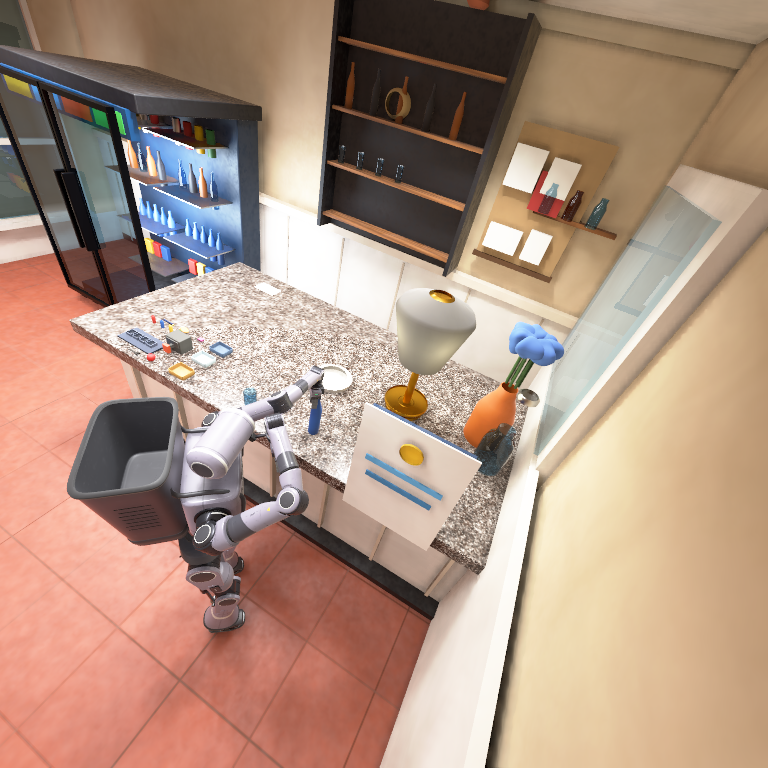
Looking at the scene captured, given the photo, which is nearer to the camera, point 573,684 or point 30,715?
point 573,684

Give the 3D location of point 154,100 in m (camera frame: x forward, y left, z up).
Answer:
(2.419, 1.572, 1.942)

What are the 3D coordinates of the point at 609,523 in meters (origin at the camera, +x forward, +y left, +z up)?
(0.999, -0.638, -0.395)

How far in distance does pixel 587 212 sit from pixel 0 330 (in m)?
5.165

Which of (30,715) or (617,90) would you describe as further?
(617,90)

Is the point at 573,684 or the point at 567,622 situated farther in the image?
the point at 567,622

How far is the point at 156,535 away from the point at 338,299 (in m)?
3.052

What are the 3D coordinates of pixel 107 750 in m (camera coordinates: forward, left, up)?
(1.567, 1.227, -1.627)

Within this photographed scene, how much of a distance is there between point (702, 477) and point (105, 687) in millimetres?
2576

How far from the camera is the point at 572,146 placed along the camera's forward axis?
2.359 meters

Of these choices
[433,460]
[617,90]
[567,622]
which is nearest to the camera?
[567,622]

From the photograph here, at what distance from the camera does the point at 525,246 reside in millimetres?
2728

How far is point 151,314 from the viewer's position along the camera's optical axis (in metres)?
2.487

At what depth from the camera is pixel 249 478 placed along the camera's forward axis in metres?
2.589

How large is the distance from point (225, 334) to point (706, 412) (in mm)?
2539

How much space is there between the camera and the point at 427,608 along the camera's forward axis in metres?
2.210

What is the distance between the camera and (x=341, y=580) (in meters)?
2.285

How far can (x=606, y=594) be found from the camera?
33.84 inches

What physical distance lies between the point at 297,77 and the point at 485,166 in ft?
6.203

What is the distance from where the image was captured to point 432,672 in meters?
1.611

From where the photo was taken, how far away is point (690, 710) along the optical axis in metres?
0.535

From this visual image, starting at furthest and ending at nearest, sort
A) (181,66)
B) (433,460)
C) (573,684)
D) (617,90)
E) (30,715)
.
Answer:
(181,66)
(617,90)
(30,715)
(433,460)
(573,684)

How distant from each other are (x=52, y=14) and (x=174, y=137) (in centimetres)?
226.6
